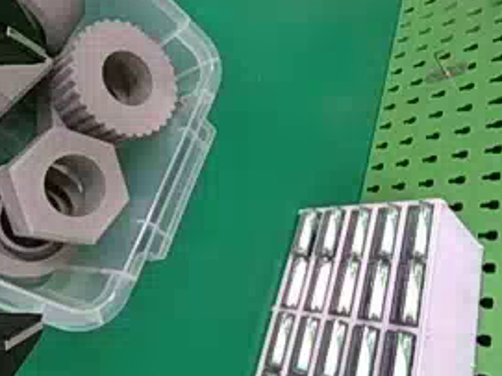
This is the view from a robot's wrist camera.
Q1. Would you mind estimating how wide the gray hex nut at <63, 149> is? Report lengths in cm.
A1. 9.0 centimetres

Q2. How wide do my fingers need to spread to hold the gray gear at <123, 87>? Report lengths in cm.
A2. 10.8 centimetres

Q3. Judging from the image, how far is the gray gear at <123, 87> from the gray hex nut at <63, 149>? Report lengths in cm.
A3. 11.3 centimetres

